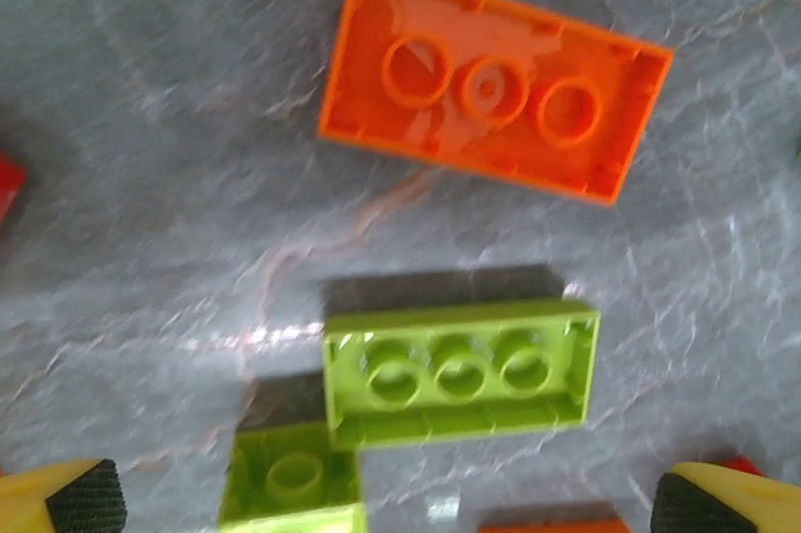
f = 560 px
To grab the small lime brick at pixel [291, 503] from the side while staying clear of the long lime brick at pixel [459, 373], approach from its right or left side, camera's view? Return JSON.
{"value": "left"}

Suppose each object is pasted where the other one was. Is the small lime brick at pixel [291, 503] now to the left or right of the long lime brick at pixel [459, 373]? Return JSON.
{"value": "right"}

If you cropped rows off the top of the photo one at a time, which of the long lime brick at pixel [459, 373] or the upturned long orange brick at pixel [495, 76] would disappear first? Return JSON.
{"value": "the upturned long orange brick"}

